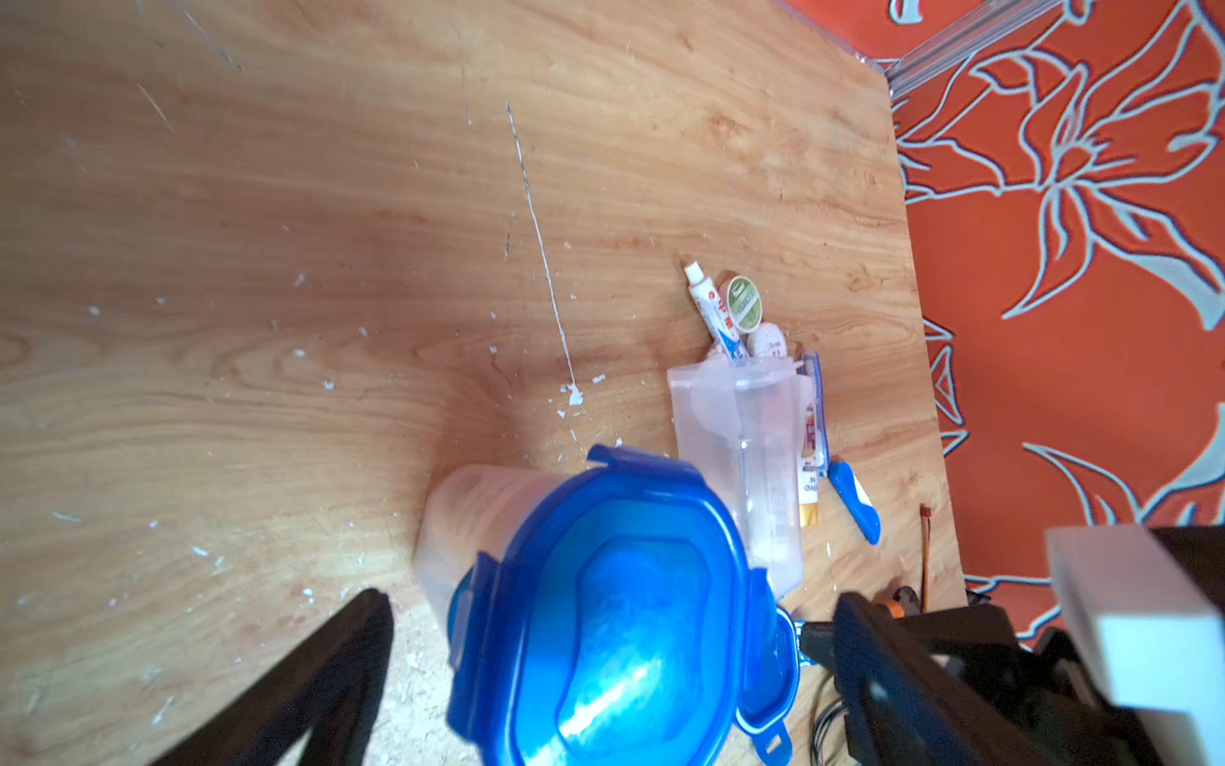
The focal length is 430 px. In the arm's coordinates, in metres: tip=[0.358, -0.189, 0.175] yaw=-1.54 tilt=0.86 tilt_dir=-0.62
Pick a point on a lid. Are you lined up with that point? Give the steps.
Lid: pixel (601, 639)
Spot straight below the gripper: (586, 596)
Offset right in the picture ≈ 0.005 m
Offset up in the picture ≈ -0.010 m
Picture right, in the arm's axes = (cos(yaw), sin(yaw)) = (cos(-1.54), sin(-1.54)) = (0.031, -1.000)
Picture up, in the arm's axes = (-sin(yaw), cos(yaw)) = (1.000, 0.031)
Move = offset right · picture right + offset up · picture up = 0.005 · (0.031, -1.000) + (-0.010) · (1.000, 0.031) = (-0.010, -0.005) m
Target = tip + move = (0.358, -0.189) + (-0.010, -0.005) = (0.348, -0.194) m
Length of the move = √((-0.010)² + (-0.005)²) = 0.011 m
Lined up (within 0.02 m)? 0.011 < 0.02, so yes
